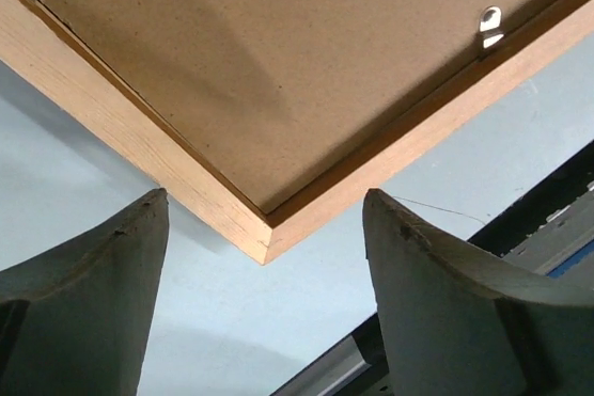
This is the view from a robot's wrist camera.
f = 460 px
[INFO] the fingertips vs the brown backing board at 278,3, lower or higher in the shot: lower
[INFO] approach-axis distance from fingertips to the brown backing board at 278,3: 1.5 in
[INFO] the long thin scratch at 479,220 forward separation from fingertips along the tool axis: 1.9 in
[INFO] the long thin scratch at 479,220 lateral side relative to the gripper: right
